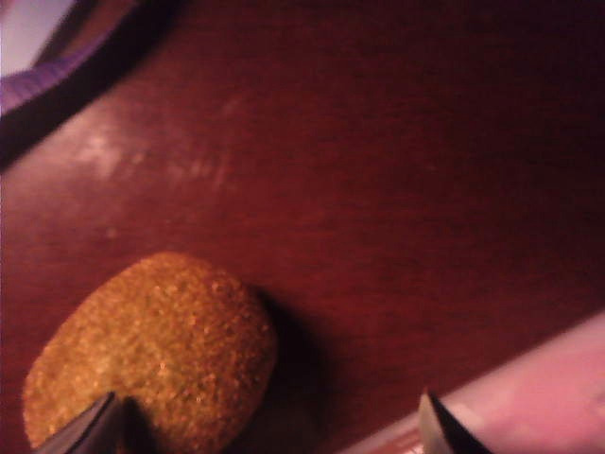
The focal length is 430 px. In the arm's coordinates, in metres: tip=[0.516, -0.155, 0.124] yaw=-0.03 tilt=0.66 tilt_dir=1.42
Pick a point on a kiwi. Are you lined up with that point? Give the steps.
Kiwi: pixel (155, 351)
Going straight down, the gripper lands at: (267, 377)
Gap right in the image ≈ -0.028 m
Gap up in the image ≈ 0.008 m
Image right, in the arm's axes = (cos(yaw), sin(yaw)) = (cos(-0.03), sin(-0.03)) = (1.000, -0.030)
Image up, in the arm's axes = (-sin(yaw), cos(yaw)) = (0.030, 1.000)
Move = gap right · image right + gap up · image up = -0.028 · (1.000, -0.030) + 0.008 · (0.030, 1.000) = (-0.028, 0.009) m
Target = tip + move = (0.516, -0.155) + (-0.028, 0.009) = (0.488, -0.146) m
Length of the move = √((-0.028)² + 0.009²) = 0.029 m
Lined up (within 0.02 m)? 0.029 ≥ 0.02, so no
